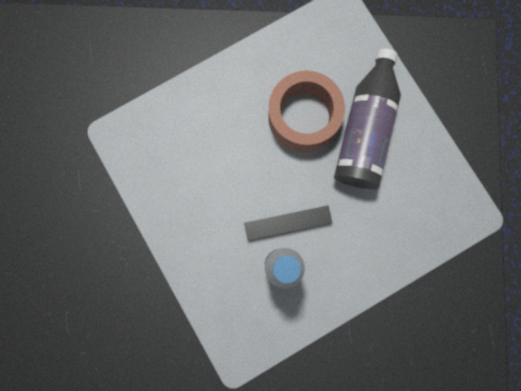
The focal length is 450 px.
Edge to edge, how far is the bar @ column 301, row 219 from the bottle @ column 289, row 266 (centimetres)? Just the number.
2.1

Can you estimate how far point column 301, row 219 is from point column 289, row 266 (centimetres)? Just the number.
15.7

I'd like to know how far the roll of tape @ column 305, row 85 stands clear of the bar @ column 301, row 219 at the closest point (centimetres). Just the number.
8.5

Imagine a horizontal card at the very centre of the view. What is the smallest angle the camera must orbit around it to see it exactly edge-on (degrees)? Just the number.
83

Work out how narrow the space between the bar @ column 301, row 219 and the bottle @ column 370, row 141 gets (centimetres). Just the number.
3.8

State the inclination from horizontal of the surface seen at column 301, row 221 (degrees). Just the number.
0

